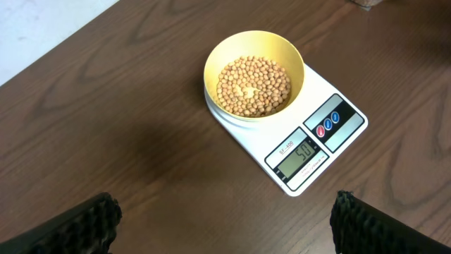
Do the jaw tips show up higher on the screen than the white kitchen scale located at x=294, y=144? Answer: no
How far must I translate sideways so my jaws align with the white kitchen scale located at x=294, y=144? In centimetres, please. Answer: right by 8.9 centimetres
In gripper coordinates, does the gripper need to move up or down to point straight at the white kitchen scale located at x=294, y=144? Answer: down
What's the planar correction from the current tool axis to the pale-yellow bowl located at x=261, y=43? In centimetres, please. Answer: right by 4.6 centimetres and up by 3.8 centimetres
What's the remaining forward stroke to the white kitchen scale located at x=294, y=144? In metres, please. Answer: 0.189 metres
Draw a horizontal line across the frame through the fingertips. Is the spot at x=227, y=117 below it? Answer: no
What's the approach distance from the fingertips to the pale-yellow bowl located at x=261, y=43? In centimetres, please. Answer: 25.5 centimetres
